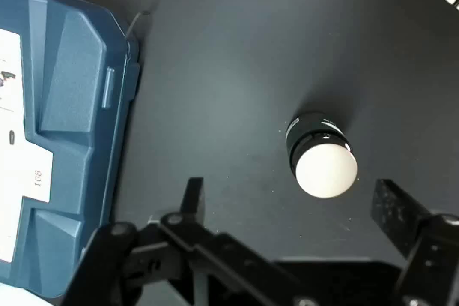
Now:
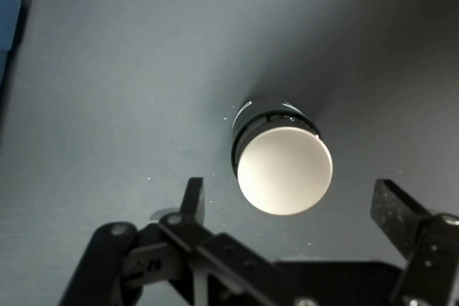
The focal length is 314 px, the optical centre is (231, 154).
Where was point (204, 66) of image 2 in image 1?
[263, 96]
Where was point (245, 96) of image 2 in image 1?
[293, 113]
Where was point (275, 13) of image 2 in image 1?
[312, 55]
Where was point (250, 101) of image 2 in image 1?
[298, 118]
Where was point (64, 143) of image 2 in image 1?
[167, 156]
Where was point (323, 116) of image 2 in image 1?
[351, 127]
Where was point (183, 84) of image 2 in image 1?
[248, 110]
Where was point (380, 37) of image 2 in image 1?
[393, 63]
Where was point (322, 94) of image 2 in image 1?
[351, 108]
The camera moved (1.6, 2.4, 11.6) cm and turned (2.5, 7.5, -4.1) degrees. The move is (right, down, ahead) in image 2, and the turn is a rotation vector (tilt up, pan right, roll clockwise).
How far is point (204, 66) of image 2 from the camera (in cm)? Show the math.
Match in image 1: (263, 96)
Lens distortion: small
Corrected for the turn = (263, 96) rotated by (-2.5, -7.5, 4.1) degrees = (225, 111)
Shift in y = 111 - 66 = 45 px
Pixels from centre = 111 - 154 = -43 px
Depth = (focal length × move down - pixels from centre × move ahead) / shift = (314 × 2.4 - (-43) × 11.6) / 45 = (753.6 - (-498.8)) / 45 = 1252.4 / 45 = 27.8 cm
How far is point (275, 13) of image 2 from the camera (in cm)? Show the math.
Match in image 1: (312, 55)
Lens distortion: small
Corrected for the turn = (312, 55) rotated by (-2.5, -7.5, 4.1) degrees = (275, 77)
Shift in y = 77 - 13 = 64 px
Pixels from centre = 77 - 154 = -77 px
Depth = (focal length × move down - pixels from centre × move ahead) / shift = (314 × 2.4 - (-77) × 11.6) / 64 = (753.6 - (-893.2)) / 64 = 1646.8 / 64 = 25.7 cm
